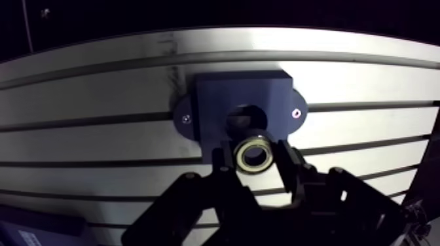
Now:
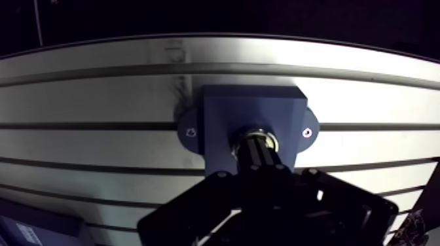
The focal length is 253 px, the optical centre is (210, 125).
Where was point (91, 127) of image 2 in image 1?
[90, 123]
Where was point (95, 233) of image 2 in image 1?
[98, 234]
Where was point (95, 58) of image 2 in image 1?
[92, 55]
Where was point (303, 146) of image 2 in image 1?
[294, 127]
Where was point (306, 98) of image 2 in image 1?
[291, 78]
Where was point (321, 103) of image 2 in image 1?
[307, 85]
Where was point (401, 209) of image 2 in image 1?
[397, 189]
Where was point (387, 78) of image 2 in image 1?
[369, 58]
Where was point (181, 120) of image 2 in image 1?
[176, 109]
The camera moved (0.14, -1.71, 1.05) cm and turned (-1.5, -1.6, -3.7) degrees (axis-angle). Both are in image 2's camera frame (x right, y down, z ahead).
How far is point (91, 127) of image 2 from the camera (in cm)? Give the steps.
In image 1: (90, 123)
Lens distortion: too large to triangulate
Depth by eye ~ 21.5 cm
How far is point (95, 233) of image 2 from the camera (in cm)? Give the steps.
In image 1: (98, 234)
Lens distortion: too large to triangulate
Depth by eye ~ 29.5 cm
